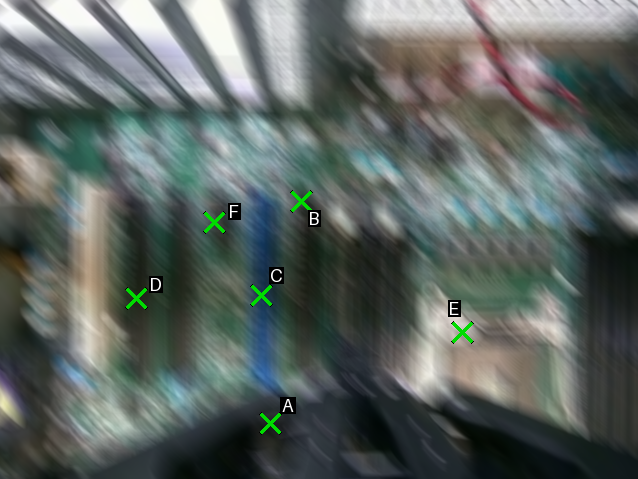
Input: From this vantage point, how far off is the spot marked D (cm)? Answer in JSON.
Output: {"estimate_cm": 19.0}
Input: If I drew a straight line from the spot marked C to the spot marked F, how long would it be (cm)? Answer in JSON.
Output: {"estimate_cm": 4.2}
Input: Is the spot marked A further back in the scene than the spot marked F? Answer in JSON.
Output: {"estimate": false}
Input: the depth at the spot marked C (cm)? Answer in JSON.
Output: {"estimate_cm": 19.0}
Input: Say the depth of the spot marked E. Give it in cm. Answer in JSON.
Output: {"estimate_cm": 19.7}
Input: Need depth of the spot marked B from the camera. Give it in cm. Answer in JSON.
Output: {"estimate_cm": 18.8}
